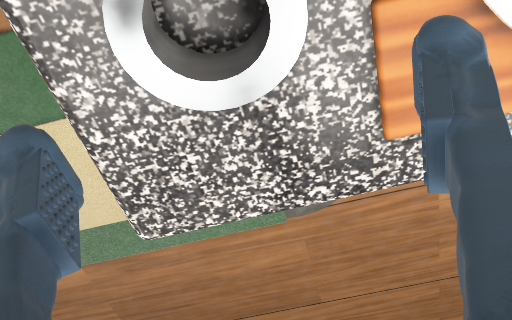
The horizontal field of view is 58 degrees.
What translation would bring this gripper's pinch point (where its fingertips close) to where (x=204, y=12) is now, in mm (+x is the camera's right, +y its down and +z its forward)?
(-15, -49, 63)

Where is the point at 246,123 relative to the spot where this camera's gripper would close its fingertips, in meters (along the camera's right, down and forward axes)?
(0.002, -0.005, 0.099)

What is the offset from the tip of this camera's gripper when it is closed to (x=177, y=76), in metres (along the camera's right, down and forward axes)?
(-0.025, -0.020, 0.052)

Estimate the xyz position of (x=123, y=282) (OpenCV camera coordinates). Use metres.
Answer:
(-0.485, 0.449, 1.709)

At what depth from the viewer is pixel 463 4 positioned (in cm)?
19.6

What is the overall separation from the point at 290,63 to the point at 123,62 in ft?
0.22

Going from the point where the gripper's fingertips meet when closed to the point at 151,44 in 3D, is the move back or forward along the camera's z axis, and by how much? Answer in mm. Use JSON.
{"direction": "forward", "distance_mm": 47}

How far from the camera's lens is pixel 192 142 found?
239 mm

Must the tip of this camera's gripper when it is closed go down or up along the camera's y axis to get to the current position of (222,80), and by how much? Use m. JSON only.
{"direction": "up", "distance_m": 0.019}

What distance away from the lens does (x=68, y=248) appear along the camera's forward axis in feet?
0.37

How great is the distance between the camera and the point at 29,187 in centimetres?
11.2

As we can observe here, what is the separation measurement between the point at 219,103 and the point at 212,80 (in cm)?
1.1

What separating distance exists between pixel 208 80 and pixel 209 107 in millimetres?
12

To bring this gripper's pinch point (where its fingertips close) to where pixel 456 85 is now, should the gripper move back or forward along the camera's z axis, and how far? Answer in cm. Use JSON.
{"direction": "back", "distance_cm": 3.5}

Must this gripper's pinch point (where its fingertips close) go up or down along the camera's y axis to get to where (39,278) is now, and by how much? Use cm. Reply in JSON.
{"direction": "down", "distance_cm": 3.9}

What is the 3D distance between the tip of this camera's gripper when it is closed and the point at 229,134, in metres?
0.10

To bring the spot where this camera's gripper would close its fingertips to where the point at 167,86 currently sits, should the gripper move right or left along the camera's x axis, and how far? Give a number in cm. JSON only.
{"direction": "left", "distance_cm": 2.9}

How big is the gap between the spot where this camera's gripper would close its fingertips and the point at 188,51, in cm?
8.3

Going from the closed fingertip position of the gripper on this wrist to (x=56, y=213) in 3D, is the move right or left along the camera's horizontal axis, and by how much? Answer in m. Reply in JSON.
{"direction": "left", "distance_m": 0.042}

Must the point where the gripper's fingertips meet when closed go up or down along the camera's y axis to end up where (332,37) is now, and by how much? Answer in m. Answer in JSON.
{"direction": "up", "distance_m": 0.041}
